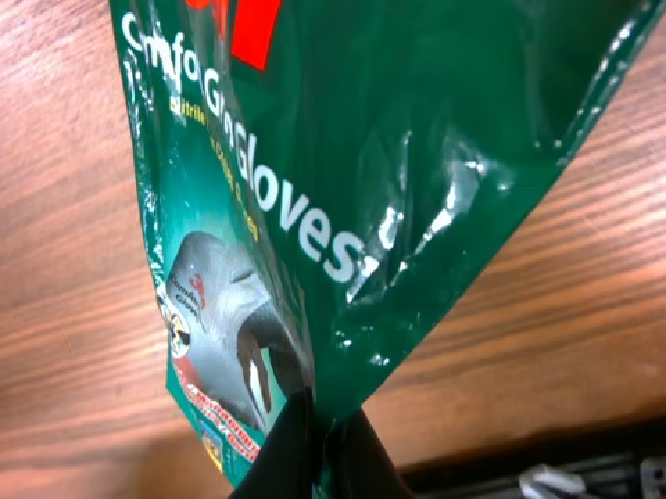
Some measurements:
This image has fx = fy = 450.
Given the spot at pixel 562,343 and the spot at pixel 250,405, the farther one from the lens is the spot at pixel 562,343.
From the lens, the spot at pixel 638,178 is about 21.6 centimeters away.
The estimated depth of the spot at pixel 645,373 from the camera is 27.8 centimeters.
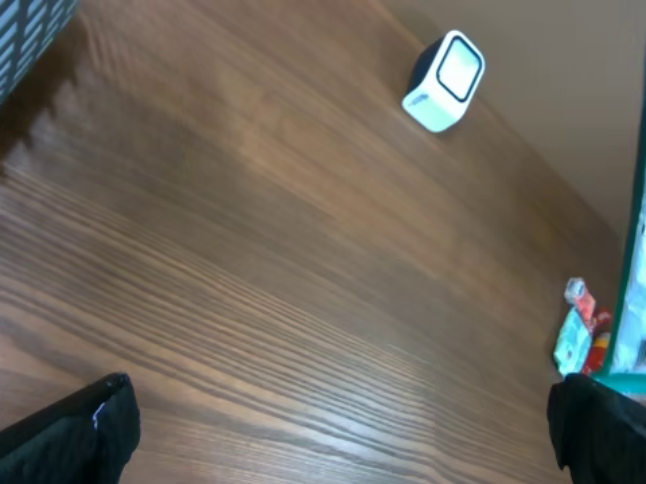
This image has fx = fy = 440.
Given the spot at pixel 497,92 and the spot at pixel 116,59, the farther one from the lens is the spot at pixel 497,92.
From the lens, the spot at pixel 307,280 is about 51.8 centimeters away.
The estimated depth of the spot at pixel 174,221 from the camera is 44.5 centimeters.
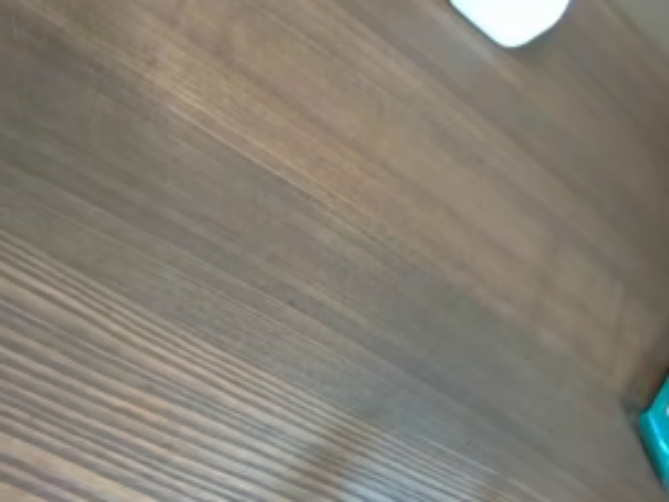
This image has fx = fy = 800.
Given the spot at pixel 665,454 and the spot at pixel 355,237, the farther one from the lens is the spot at pixel 665,454.
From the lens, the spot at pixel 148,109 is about 48.8 centimeters away.
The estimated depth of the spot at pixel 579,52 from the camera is 77.5 centimeters.
